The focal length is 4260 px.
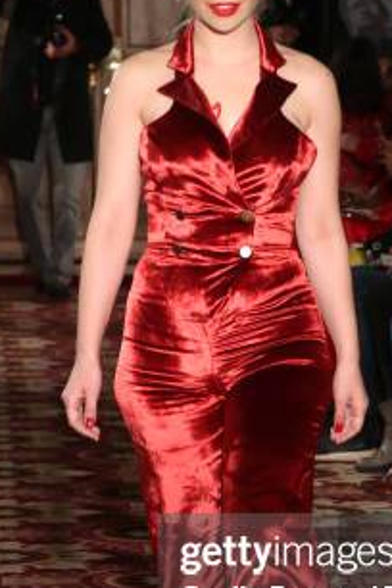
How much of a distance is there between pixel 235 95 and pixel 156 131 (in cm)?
16

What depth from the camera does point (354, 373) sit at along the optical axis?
7.67 metres

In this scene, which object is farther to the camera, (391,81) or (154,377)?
(391,81)

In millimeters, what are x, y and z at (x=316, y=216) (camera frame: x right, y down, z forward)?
(216, -140, 7646)

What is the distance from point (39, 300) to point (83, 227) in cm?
337

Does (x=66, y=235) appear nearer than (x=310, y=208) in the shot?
No

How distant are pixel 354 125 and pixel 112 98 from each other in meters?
10.7

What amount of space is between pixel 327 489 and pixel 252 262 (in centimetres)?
642

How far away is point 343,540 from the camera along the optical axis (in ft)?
40.9

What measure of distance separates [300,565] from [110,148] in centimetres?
83

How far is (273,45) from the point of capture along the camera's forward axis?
25.2ft

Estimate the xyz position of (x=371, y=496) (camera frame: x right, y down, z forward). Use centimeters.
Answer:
(56, 65, 1360)

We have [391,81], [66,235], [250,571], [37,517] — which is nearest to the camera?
[250,571]

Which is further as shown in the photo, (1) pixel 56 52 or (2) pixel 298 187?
(1) pixel 56 52

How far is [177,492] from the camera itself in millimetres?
7571

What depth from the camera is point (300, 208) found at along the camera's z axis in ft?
25.1

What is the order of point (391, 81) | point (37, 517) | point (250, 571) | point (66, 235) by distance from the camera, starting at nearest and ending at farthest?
point (250, 571), point (37, 517), point (391, 81), point (66, 235)

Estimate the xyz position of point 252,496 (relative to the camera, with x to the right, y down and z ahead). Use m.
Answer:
(0.10, 0.35, 7.41)

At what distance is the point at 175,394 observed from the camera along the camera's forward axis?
7.54m

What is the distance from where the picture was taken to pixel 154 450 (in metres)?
7.57

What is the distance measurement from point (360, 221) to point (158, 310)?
30.0 feet

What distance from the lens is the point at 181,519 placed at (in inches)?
299

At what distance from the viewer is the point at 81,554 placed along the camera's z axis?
1229cm
